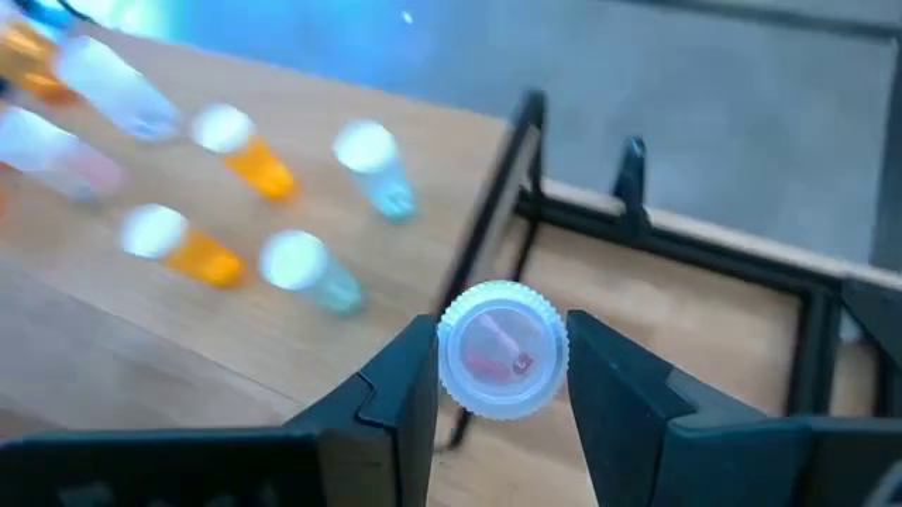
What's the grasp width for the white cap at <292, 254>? 3.0 centimetres
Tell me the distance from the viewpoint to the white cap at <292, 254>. 19.8 centimetres
